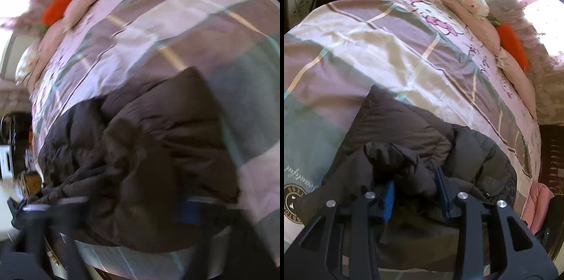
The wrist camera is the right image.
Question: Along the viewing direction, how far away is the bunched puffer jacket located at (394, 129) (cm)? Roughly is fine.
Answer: 17 centimetres.

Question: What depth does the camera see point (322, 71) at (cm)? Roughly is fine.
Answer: 17 centimetres.

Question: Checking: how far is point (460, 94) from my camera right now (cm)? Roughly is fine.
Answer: 36 centimetres.

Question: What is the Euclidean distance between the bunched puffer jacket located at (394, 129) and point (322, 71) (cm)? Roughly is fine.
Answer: 19 centimetres.

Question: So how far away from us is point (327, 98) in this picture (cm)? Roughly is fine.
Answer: 17 centimetres.

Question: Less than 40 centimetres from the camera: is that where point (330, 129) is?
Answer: Yes.

